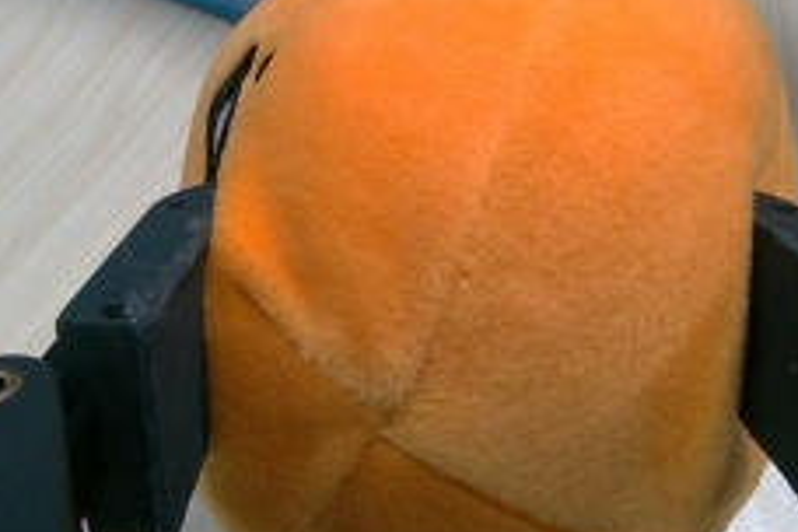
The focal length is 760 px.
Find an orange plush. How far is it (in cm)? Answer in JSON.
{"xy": [491, 120], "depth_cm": 7.2}
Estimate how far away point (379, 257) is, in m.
0.072
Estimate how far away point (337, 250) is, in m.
0.074
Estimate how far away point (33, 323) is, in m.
0.207
